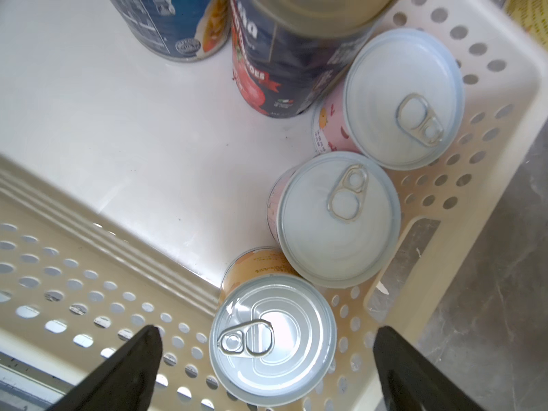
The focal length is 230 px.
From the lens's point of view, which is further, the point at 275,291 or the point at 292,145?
the point at 292,145

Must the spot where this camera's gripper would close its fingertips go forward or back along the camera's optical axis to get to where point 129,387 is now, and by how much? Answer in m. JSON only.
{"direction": "back", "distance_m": 0.017}

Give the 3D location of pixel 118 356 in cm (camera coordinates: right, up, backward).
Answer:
(-5.2, -4.7, -7.4)

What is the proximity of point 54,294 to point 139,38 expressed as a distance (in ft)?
0.534

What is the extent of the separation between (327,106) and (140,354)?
0.533 feet

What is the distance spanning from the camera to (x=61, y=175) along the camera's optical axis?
0.168 metres

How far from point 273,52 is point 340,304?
0.509 feet

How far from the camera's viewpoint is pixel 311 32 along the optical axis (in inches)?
3.38

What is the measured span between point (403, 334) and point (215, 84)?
0.658ft

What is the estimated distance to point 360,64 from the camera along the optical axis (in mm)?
135

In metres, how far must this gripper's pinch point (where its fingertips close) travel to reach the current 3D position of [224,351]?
0.051

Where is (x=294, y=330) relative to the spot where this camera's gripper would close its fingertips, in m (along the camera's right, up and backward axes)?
(0.016, -0.019, -0.045)

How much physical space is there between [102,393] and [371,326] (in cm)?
13.6

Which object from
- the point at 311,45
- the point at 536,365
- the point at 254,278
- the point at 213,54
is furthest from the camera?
the point at 536,365

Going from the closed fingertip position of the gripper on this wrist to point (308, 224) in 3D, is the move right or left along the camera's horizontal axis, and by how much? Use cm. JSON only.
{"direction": "right", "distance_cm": 2.4}

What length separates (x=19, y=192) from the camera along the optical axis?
0.533 ft

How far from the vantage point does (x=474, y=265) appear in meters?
0.230

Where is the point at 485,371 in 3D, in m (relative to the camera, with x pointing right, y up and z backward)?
(0.210, -0.154, -0.239)

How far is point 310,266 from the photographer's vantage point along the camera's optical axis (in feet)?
0.454

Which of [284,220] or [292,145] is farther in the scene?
[292,145]

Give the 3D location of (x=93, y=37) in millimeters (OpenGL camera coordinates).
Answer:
(-134, 116, -165)

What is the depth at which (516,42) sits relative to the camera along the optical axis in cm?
12.8

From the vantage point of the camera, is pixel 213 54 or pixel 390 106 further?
pixel 213 54

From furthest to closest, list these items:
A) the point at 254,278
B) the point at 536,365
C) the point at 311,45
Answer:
1. the point at 536,365
2. the point at 254,278
3. the point at 311,45

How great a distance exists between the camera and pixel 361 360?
0.453 feet

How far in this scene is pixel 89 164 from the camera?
0.170 metres

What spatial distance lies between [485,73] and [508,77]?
1.1cm
